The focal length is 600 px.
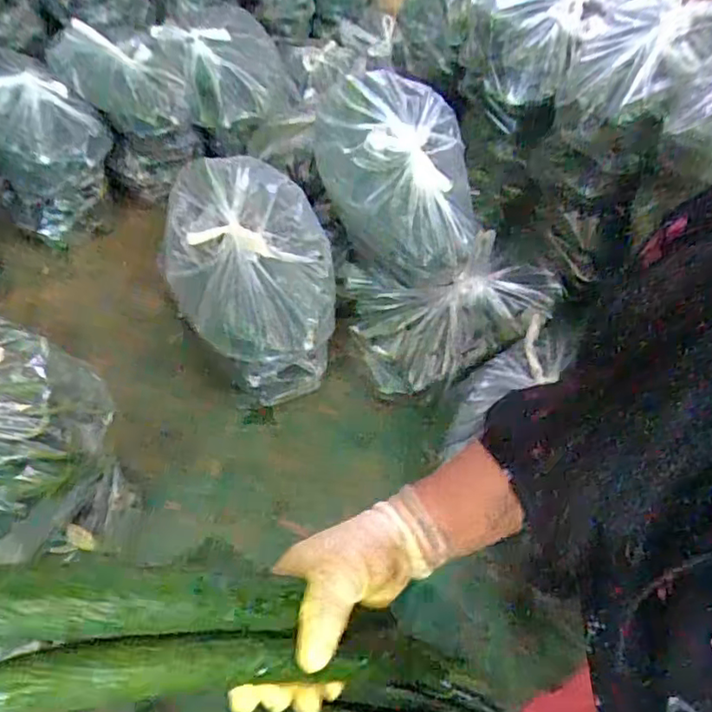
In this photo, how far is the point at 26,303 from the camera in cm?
101.9

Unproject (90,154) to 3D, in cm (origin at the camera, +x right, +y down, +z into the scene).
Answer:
(-43.7, -33.2, 99.2)

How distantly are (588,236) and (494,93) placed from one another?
262 millimetres

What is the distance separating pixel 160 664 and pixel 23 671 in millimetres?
70

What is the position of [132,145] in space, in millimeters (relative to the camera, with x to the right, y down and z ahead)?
(-393, -372, 1062)

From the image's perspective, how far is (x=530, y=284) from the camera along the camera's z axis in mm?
971

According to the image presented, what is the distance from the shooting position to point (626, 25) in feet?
2.871

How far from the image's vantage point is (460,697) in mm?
698

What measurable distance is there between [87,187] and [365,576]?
0.909 m

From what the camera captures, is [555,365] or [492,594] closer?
[492,594]

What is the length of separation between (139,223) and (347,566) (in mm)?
921

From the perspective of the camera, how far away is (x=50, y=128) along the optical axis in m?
0.942

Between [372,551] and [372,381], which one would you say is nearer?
[372,551]

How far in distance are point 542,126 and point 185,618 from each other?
0.860m

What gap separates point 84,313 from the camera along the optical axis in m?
1.082

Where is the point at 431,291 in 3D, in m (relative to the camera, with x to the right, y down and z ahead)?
(0.117, -0.100, 0.931)

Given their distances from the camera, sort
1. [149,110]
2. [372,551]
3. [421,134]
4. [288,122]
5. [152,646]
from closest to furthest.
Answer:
[152,646] → [372,551] → [421,134] → [149,110] → [288,122]

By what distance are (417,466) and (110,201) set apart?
722 mm

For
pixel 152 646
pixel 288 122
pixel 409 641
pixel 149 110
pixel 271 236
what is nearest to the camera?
pixel 152 646

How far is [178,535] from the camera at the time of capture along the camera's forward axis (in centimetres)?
79.7

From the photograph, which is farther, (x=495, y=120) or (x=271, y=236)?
(x=495, y=120)

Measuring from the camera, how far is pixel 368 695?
27.49 inches

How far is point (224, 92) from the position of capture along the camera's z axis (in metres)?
1.084
